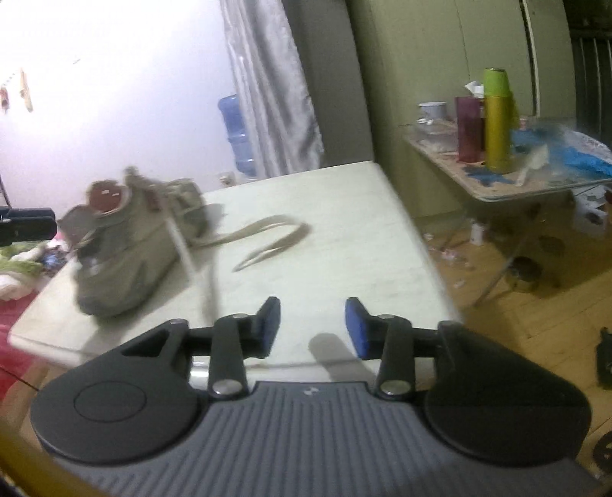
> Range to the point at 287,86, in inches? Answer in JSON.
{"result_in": 29.1}
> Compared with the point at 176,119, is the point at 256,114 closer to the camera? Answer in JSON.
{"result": true}
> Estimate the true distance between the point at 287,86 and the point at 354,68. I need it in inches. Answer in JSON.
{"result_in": 19.8}
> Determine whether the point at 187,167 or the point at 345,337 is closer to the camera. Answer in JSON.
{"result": "point at 345,337"}
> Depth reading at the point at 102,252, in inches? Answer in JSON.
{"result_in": 8.2}
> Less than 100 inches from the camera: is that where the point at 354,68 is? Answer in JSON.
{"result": true}
